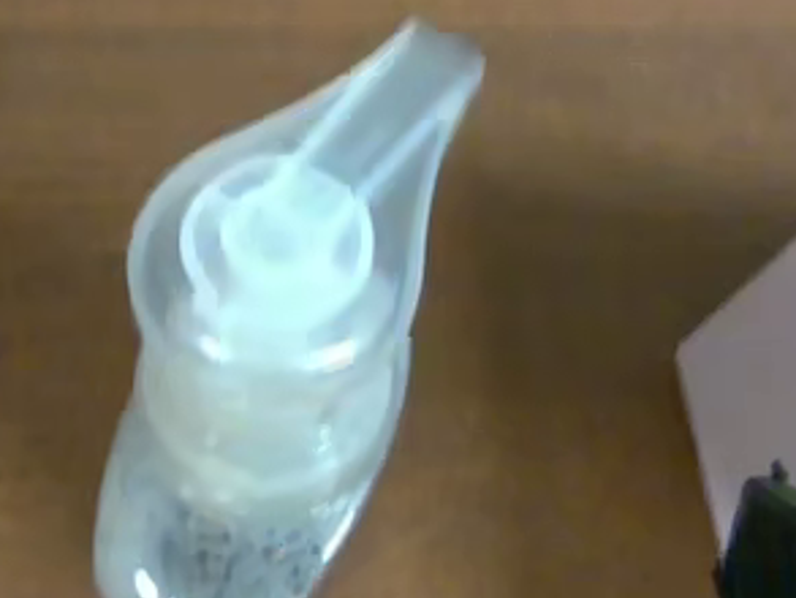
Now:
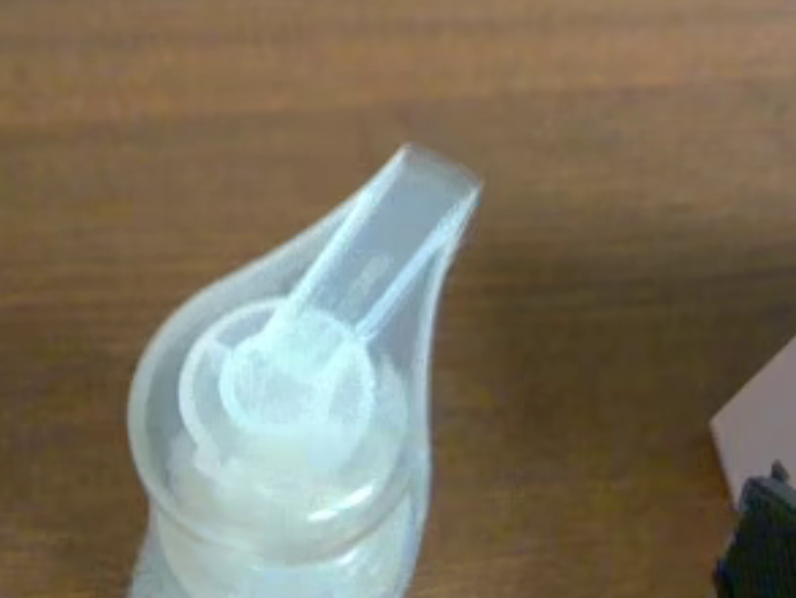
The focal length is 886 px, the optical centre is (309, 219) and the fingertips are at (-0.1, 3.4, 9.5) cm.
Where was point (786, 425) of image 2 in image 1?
[750, 361]
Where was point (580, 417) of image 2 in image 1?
[545, 339]
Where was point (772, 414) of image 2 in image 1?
[736, 349]
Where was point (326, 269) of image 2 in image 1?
[329, 131]
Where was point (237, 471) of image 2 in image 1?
[234, 314]
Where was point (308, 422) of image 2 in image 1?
[307, 271]
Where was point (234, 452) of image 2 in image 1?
[233, 296]
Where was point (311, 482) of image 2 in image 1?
[306, 328]
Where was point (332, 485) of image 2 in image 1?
[325, 332]
